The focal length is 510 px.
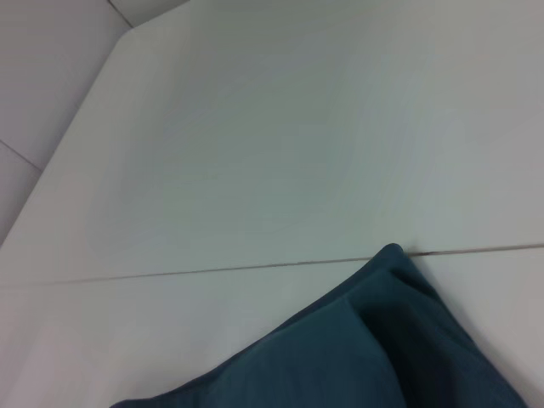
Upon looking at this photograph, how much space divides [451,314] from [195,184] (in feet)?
1.185

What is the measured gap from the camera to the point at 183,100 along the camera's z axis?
0.769 meters

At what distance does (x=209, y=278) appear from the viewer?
513mm

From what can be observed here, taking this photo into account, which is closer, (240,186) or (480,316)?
(480,316)

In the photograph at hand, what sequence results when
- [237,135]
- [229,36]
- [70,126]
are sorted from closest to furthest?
[237,135], [229,36], [70,126]

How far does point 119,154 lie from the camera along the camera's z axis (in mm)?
782

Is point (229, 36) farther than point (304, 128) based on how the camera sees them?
Yes

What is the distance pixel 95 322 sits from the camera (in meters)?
0.573

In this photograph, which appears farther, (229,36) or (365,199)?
(229,36)

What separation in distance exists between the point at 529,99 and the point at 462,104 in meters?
0.055

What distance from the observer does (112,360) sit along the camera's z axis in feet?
1.711

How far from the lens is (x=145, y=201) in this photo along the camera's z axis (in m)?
0.663

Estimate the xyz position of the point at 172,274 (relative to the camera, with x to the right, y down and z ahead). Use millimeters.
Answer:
(-112, 73, 548)

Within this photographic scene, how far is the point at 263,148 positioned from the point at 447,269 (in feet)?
0.909

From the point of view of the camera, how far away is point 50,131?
939 millimetres

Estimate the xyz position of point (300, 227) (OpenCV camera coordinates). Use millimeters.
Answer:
(22, 20, 485)

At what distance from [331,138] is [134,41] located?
2.144 feet

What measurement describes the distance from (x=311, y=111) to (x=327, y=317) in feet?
0.899

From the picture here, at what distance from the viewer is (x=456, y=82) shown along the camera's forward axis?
1.584 ft

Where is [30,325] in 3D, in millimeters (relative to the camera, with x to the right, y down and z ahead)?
(-306, 148, 644)

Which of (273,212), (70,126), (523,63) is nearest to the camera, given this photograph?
(523,63)

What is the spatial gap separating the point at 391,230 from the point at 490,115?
0.130m

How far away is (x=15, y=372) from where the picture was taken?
0.604 metres
